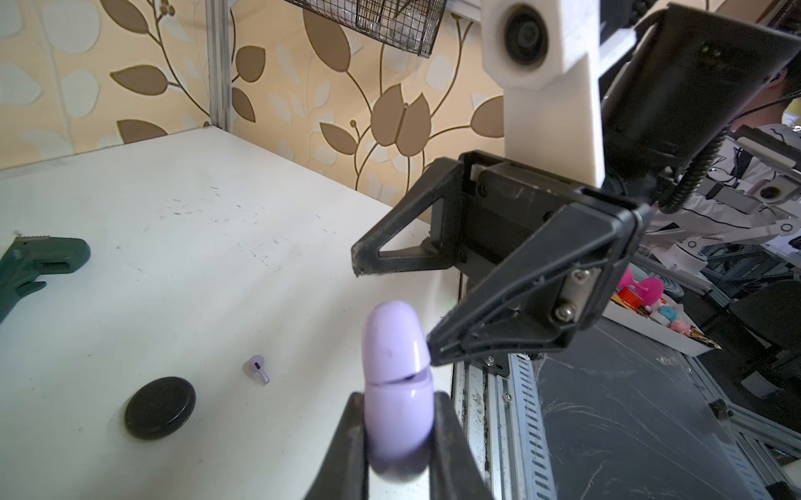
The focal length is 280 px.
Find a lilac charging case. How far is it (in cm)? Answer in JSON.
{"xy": [396, 346], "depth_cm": 8.1}
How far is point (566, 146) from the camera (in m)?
0.129
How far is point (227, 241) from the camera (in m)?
0.443
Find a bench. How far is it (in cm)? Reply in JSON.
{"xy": [195, 217], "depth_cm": 45.9}
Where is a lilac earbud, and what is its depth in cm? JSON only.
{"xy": [258, 369], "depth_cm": 30.5}
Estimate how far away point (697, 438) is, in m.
0.452
